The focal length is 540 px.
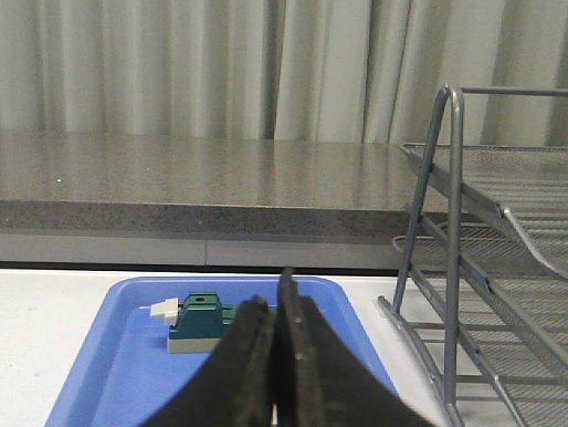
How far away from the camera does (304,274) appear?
0.759 meters

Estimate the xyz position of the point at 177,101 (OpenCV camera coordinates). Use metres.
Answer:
(-0.267, -0.281, 1.353)

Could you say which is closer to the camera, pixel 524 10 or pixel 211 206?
pixel 211 206

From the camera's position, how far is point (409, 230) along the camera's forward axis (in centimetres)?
58.1

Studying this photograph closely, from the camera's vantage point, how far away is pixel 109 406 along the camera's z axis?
17.59 inches

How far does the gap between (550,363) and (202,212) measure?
0.474 m

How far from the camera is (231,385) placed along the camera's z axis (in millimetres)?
83

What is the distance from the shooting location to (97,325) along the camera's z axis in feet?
1.731

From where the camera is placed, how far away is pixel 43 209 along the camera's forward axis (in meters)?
0.700

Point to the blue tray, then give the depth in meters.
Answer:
[132, 377], 0.490 meters

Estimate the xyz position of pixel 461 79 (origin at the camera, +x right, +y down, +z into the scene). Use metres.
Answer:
(0.458, -0.347, 1.412)

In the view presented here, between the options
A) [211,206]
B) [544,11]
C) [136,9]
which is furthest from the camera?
[544,11]

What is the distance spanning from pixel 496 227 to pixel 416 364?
19.9cm

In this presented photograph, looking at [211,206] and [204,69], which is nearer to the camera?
[211,206]

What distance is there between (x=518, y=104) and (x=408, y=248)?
1037 millimetres

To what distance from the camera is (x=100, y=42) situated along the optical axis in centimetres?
130.2

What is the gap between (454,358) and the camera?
45.1 centimetres

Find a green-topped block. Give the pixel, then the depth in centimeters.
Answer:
[203,321], 52.8 centimeters

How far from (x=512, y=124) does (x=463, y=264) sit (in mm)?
1159
